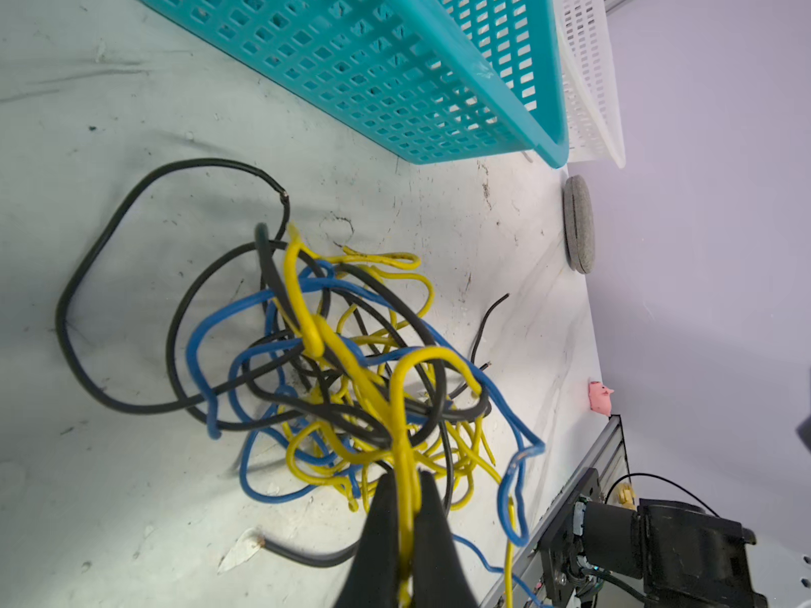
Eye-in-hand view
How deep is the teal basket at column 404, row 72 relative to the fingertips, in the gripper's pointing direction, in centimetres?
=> I'd say 12.4 centimetres.
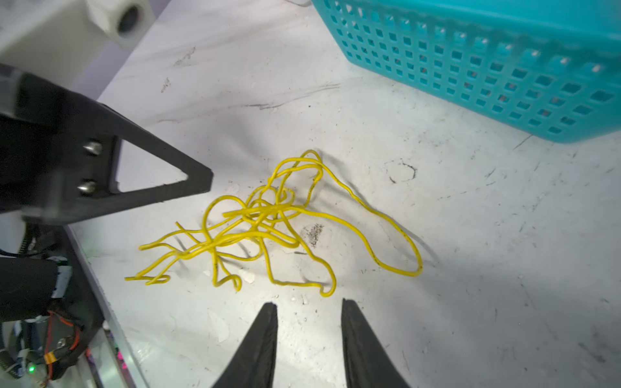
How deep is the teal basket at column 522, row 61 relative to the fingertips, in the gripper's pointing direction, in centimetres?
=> I'd say 5.5 centimetres.
